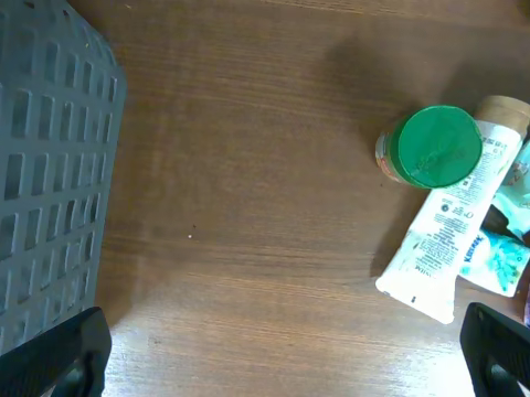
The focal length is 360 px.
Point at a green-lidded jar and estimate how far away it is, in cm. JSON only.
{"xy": [436, 146], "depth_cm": 27.8}
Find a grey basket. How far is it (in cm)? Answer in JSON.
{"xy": [10, 165], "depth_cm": 19.9}
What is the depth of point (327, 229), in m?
0.371
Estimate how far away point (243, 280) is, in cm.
37.8
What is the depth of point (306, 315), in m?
0.381
